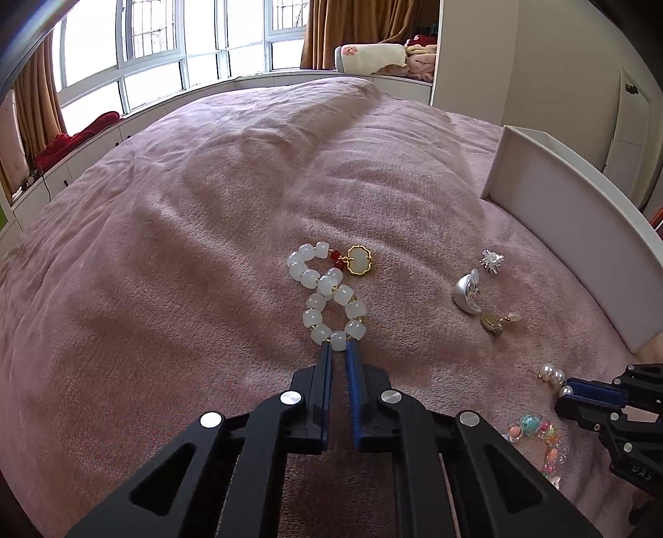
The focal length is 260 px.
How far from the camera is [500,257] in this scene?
168 millimetres

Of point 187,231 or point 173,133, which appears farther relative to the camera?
point 173,133

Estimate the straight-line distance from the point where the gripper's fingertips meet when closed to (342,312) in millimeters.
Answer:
21

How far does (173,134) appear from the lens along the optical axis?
17.13 inches

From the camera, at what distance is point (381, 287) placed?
0.476 feet

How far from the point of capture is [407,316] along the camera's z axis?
0.446 feet

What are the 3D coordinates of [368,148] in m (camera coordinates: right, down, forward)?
(0.039, -0.154, 0.255)

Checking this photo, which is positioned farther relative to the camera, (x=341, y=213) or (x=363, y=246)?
(x=341, y=213)

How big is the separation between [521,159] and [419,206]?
0.144 meters

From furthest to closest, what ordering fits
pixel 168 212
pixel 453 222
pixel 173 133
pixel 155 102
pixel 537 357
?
pixel 155 102, pixel 173 133, pixel 453 222, pixel 168 212, pixel 537 357

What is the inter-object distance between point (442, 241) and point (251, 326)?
0.465ft

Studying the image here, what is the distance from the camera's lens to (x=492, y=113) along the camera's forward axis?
2.885 ft

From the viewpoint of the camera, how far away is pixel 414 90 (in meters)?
1.147

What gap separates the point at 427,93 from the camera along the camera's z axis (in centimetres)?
112.5

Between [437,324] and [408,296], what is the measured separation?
0.024 metres

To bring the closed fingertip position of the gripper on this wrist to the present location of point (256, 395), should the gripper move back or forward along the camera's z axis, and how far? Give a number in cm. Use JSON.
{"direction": "back", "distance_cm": 2.9}

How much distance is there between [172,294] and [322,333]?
89 millimetres

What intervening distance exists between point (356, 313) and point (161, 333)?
10.5 cm

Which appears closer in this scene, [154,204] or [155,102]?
[154,204]

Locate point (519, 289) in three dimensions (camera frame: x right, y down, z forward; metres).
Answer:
(0.146, 0.003, 0.161)

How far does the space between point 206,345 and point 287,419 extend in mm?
68

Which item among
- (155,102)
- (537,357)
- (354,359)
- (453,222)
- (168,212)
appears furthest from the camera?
(155,102)

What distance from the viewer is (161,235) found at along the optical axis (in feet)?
0.461

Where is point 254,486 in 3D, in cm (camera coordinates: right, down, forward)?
(-1.8, 4.5, 4.1)

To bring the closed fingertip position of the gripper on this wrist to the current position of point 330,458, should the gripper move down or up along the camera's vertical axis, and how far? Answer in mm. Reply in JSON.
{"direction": "down", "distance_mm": 36}

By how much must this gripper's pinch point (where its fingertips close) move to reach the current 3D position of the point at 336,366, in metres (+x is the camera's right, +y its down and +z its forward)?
(0.002, 0.004, -0.012)

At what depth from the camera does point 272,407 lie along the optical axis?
0.072 m
